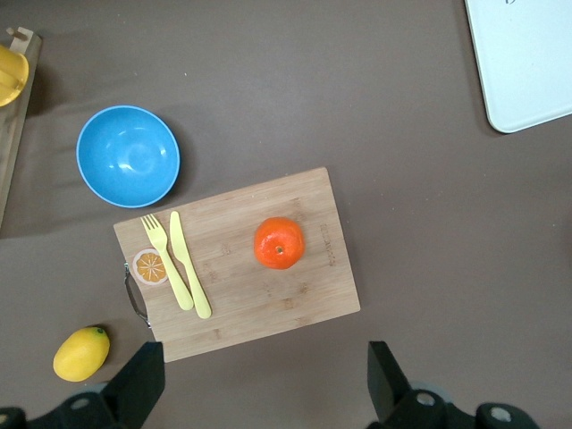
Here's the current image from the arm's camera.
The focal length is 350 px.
The horizontal offset in the image from the tool tip to the cutting board @ (259,301) is 3.6 cm to the left.
Only counting the approach direction, the orange @ (279,237) is forward of the fingertip plane by 30.3 cm.
In the wrist view, the vertical jog that puts the tool tip in line with the orange @ (279,237) is 1.0 cm up.
